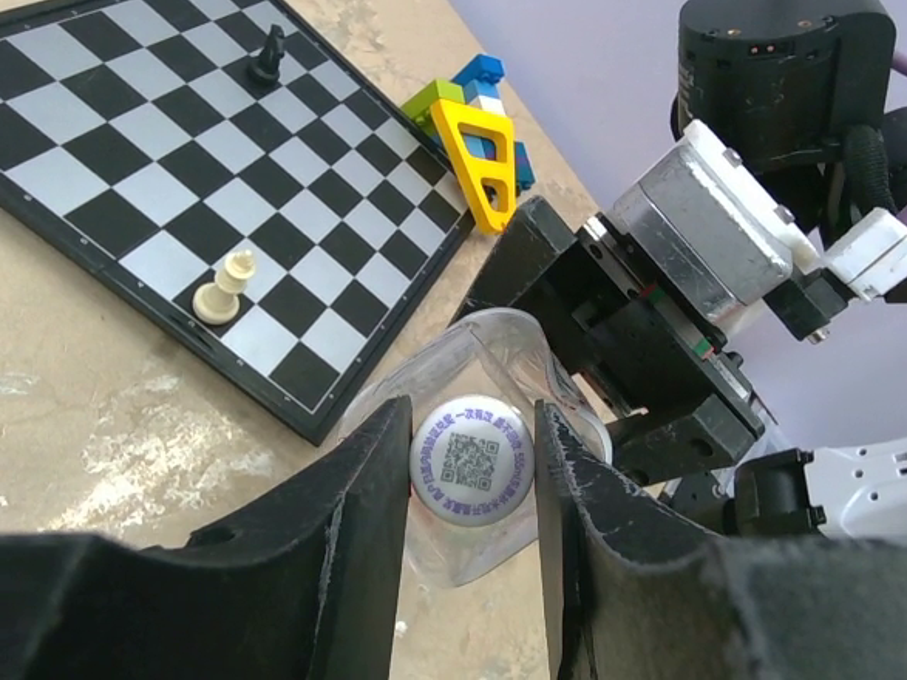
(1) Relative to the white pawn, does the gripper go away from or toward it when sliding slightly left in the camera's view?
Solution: toward
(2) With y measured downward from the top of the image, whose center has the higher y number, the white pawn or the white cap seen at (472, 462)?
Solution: the white cap
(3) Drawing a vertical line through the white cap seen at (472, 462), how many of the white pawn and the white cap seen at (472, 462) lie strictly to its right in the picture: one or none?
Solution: none
